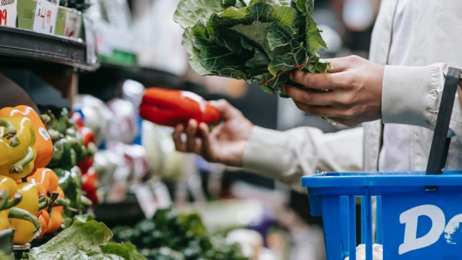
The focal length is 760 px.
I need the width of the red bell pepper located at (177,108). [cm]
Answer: Approx. 7.0 cm
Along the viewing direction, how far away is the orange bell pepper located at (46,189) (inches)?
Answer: Approx. 37.7 in
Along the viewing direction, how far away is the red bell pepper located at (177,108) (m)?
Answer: Approx. 1.433 m
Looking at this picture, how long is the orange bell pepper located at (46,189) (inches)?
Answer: Approx. 3.3 in
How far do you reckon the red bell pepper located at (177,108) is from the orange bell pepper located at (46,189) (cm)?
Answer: Approx. 50.5 cm
